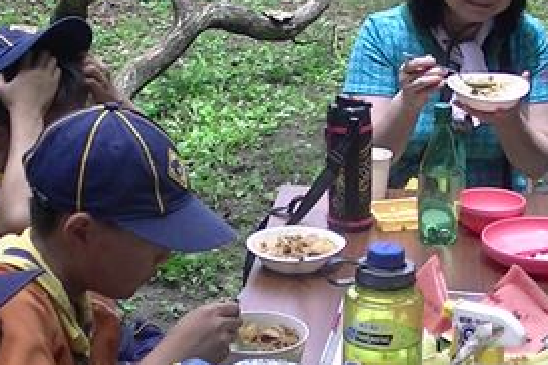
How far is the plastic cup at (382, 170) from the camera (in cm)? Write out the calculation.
Edges: (382, 148), (381, 199)
True span ~ 16.2 cm
Span in pixels = sqrt((382 - 381)**2 + (199 - 148)**2) = 51 px
Focal length ~ 1140 px
Depth = focal length * true span / span in pixels = 1140 * 16.2 / 51 = 362.1 cm
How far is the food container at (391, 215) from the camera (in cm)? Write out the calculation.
Edges: (372, 213), (417, 213)
True span ~ 13.6 cm
Span in pixels = 417 - 372 = 45 px
Depth = focal length * true span / span in pixels = 1140 * 13.6 / 45 = 344.5 cm
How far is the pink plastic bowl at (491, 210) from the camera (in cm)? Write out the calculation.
Edges: (458, 211), (525, 211)
True span ~ 20.2 cm
Span in pixels = 525 - 458 = 67 px
Depth = focal length * true span / span in pixels = 1140 * 20.2 / 67 = 343.7 cm
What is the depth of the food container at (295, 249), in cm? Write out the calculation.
Edges: (245, 245), (346, 245)
True span ~ 27.8 cm
Span in pixels = 346 - 245 = 101 px
Depth = focal length * true span / span in pixels = 1140 * 27.8 / 101 = 313.8 cm
